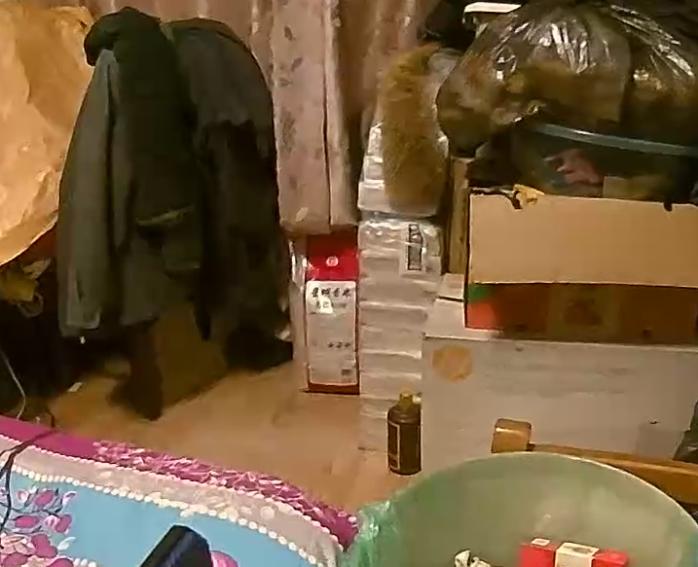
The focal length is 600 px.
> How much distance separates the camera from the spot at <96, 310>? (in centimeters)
The spot at <96, 310> sits about 126.6 cm away.
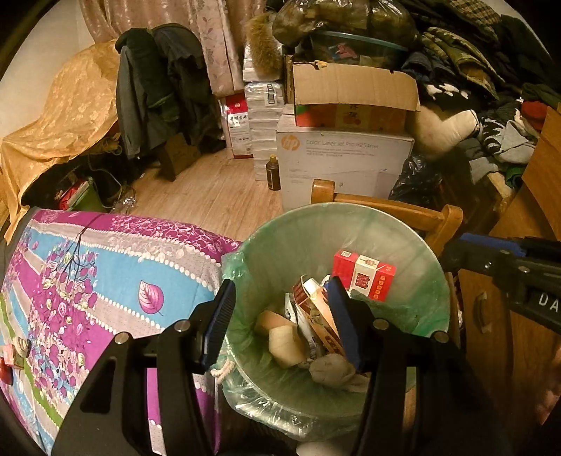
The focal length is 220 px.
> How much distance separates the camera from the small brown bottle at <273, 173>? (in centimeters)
The small brown bottle at <273, 173> sits about 106.0 cm away.
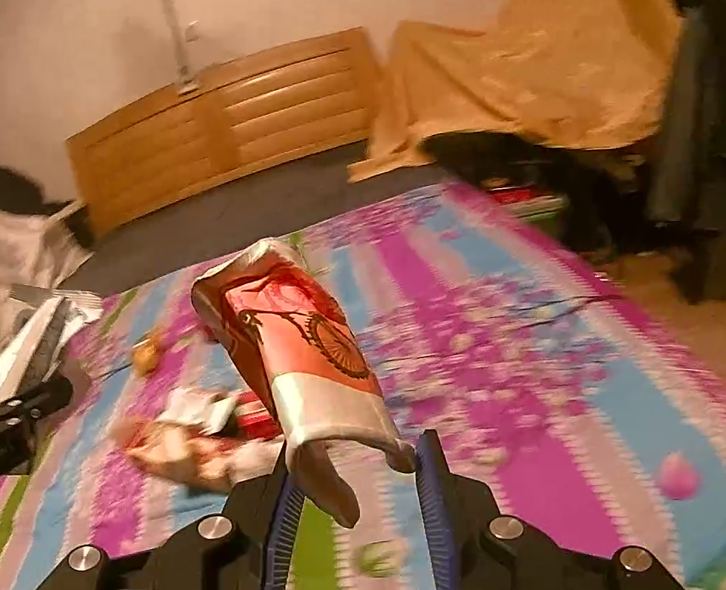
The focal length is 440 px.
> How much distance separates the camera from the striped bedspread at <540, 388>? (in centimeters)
The striped bedspread at <540, 388> sits about 42.1 cm away.
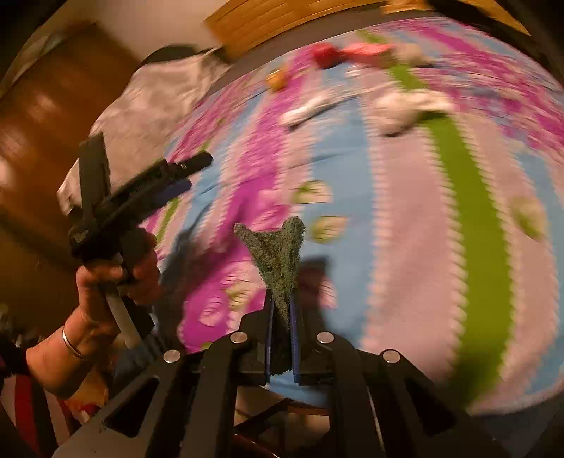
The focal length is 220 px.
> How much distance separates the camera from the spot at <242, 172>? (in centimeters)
The spot at <242, 172> sits about 32.6 cm away.
